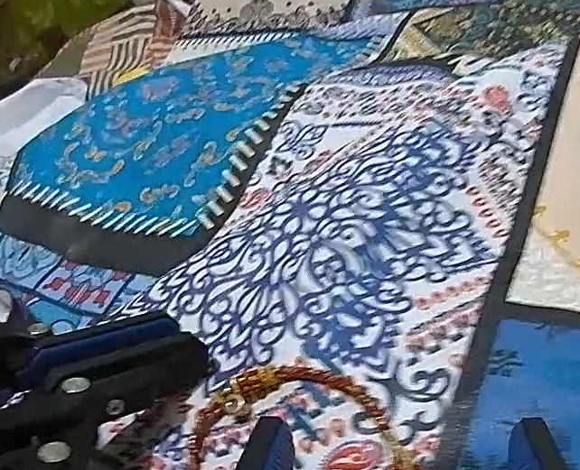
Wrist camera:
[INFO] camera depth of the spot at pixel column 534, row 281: 16.1 cm.
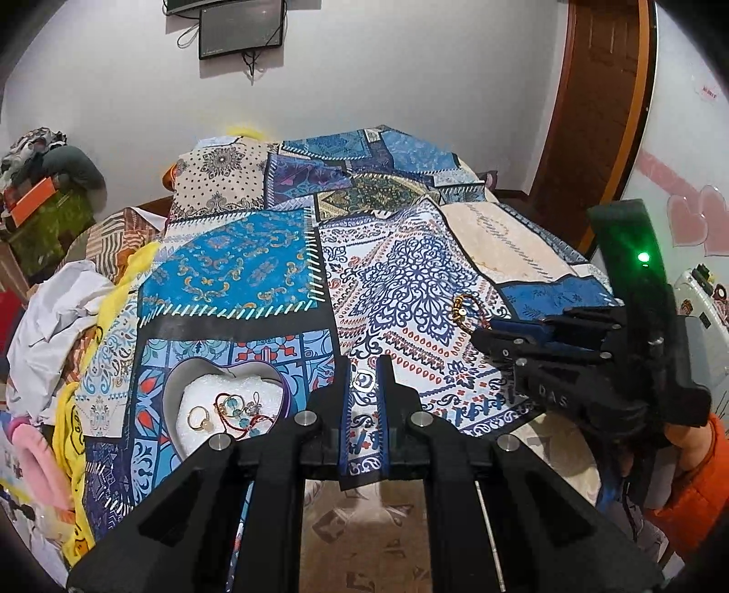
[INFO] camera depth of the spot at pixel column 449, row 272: 25.9 cm.
